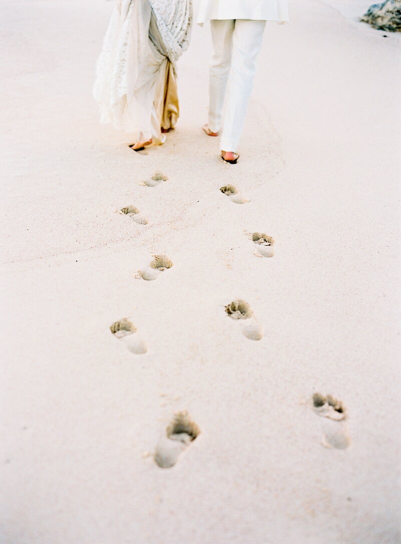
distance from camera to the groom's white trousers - 3.26 meters.
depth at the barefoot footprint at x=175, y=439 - 1.98 meters.
